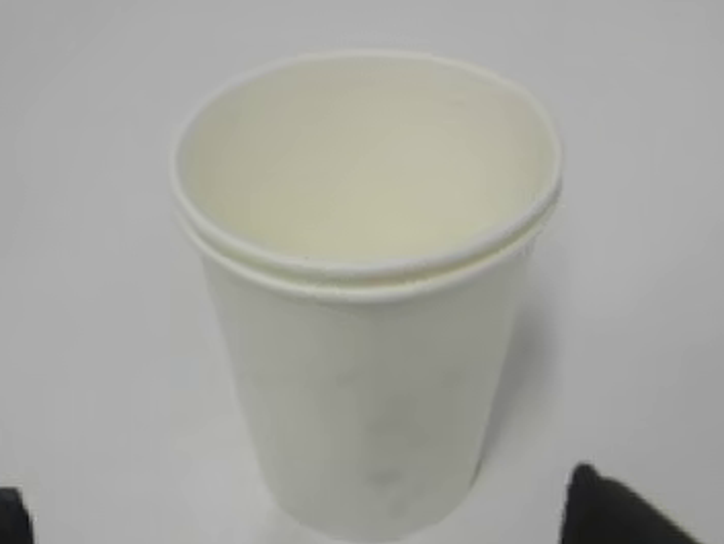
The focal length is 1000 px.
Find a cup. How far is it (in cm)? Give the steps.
Pixel: (368, 193)
Edge pixels: (272, 489), (401, 54)
Span in pixels = √((401 − 272)² + (489 − 54)²) = 454 px
True span ≈ 10.0 cm
Distance = focal length × true span / span in pixels = 1000 × 10.0 / 454 = 22.0 cm
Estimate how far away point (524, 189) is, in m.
0.191
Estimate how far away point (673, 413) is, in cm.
24.8
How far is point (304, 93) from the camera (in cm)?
21.3
